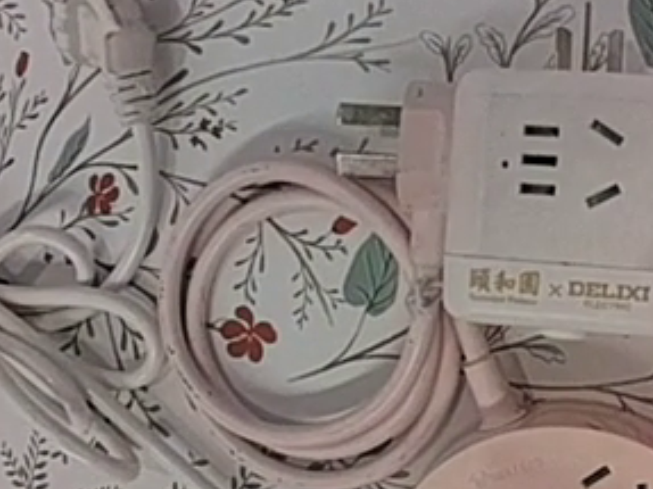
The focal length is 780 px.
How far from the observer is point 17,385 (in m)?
0.266

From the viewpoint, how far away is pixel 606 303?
0.156m

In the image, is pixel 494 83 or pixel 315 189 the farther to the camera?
pixel 315 189

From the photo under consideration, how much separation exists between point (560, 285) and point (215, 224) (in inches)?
5.11

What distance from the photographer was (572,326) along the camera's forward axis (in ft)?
0.526

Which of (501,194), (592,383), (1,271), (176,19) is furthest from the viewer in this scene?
(1,271)

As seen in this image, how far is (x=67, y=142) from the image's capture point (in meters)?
0.280

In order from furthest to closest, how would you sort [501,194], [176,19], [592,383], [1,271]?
[1,271], [176,19], [592,383], [501,194]

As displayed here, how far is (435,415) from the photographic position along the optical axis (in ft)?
0.722

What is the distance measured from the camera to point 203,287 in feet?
0.828

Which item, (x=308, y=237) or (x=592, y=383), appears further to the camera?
(x=308, y=237)

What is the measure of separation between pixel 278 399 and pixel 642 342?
0.115 metres

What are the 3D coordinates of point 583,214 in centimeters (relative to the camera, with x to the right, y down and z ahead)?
(5.4, -0.6, 15.7)

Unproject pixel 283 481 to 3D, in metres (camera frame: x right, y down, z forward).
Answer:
(-0.015, 0.075, 0.240)

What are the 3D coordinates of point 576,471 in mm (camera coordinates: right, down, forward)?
(63, 59, 186)

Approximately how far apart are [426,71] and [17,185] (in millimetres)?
166

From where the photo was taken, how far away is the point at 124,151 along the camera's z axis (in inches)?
10.65

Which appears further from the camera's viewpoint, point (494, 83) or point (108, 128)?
point (108, 128)

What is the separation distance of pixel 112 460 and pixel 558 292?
0.157 m

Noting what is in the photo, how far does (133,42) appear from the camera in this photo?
0.789ft

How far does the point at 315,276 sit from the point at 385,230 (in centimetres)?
3.5

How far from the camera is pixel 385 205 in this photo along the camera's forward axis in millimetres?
220

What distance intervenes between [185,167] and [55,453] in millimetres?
124
